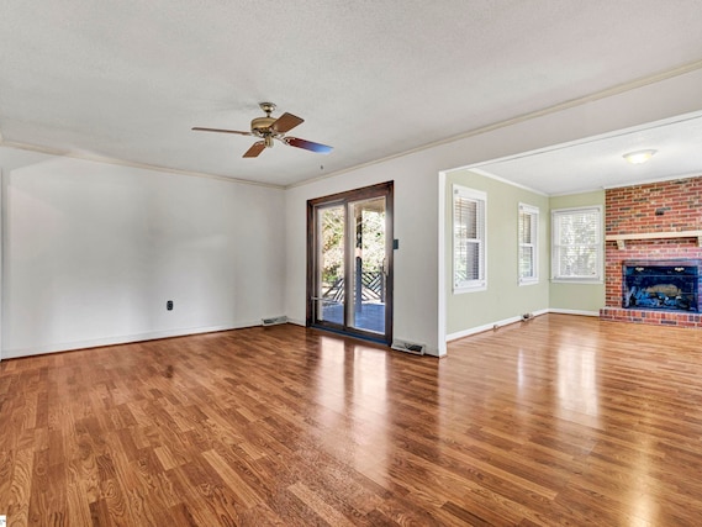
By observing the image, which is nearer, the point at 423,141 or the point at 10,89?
the point at 10,89

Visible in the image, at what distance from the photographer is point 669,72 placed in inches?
99.4

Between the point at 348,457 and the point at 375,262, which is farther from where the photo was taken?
the point at 375,262

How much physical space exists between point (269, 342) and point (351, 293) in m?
1.37

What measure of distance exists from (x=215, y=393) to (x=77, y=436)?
967 millimetres

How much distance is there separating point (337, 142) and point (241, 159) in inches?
59.1

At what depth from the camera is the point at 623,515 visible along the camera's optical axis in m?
1.57

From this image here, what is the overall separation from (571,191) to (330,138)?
5.53 meters

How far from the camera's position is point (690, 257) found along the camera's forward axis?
234 inches

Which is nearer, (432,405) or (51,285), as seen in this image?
(432,405)

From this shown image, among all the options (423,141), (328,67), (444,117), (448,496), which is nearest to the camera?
(448,496)

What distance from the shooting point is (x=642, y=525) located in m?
1.51

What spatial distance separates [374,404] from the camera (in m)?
2.89

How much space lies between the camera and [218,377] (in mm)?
3642

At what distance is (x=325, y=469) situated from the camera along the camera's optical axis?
1.99 meters

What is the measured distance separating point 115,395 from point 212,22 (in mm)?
2937

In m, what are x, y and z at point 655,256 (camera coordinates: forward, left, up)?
(6.29, -5.38, 0.13)

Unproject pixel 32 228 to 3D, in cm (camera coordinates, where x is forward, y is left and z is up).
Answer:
(445, 370, 40)

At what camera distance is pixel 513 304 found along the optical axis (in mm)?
6363

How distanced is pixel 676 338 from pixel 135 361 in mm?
7009

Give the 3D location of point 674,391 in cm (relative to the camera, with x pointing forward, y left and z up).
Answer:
(299, -272, -108)

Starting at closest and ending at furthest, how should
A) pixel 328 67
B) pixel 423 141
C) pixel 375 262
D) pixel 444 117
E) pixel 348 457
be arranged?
pixel 348 457
pixel 328 67
pixel 444 117
pixel 423 141
pixel 375 262

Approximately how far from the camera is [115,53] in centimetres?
242
